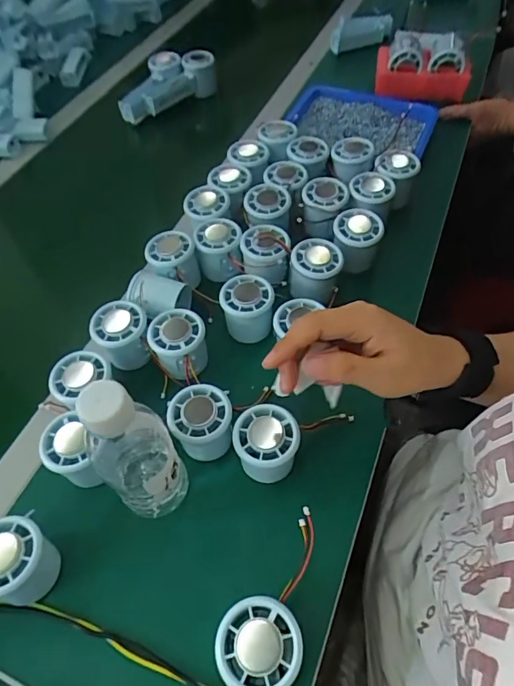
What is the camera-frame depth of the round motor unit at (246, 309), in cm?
50.0
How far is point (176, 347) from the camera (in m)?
0.452
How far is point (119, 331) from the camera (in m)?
0.458
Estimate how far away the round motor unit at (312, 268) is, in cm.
51.2
